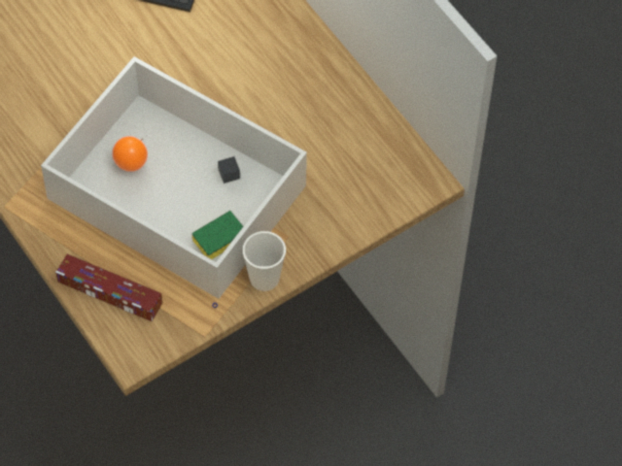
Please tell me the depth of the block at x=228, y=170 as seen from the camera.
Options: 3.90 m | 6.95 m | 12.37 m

3.90 m

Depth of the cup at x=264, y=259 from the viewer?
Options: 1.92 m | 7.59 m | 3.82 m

3.82 m

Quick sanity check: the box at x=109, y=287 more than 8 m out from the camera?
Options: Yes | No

No

